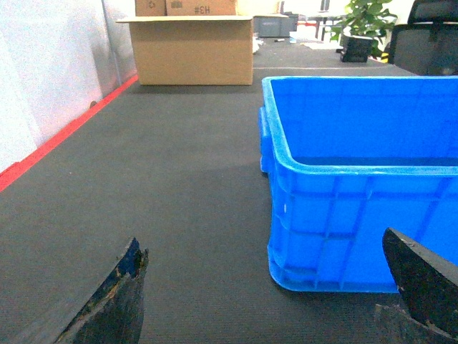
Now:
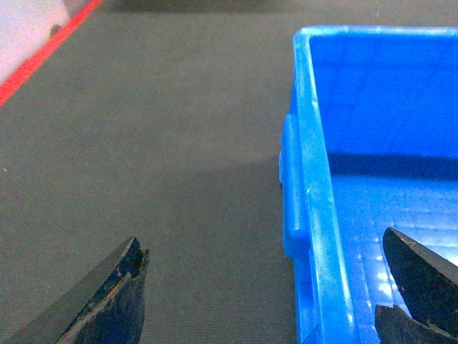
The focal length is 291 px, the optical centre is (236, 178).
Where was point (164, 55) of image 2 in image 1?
[175, 114]
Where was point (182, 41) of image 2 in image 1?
[188, 107]
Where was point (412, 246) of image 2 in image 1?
on the gripper
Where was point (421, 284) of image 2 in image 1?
on the gripper
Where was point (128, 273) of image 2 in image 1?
on the gripper
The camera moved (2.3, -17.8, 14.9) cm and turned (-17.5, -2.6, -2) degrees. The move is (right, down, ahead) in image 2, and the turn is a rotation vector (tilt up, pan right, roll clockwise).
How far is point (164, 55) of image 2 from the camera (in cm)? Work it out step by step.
In image 1: (175, 114)
Lens distortion: small
With the camera's turn undone = (175, 114) rotated by (17.5, 2.6, 2) degrees = (186, 10)
Shift in y = 10 - 55 = -45 px
Pixels from centre = 10 - 178 = -168 px
Depth = (focal length × move down - pixels from centre × move ahead) / shift = (291 × (-17.8) - (-168) × 14.9) / (-45) = (-5179.8 - (-2503.2)) / (-45) = -2676.6 / (-45) = 59.5 cm
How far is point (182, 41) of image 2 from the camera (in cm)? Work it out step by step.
In image 1: (188, 107)
Lens distortion: small
With the camera's turn undone = (188, 107) rotated by (17.5, 2.6, 2) degrees = (201, 1)
Shift in y = 1 - 41 = -40 px
Pixels from centre = 1 - 178 = -177 px
Depth = (focal length × move down - pixels from centre × move ahead) / shift = (291 × (-17.8) - (-177) × 14.9) / (-40) = (-5179.8 - (-2637.3)) / (-40) = -2542.5 / (-40) = 63.6 cm
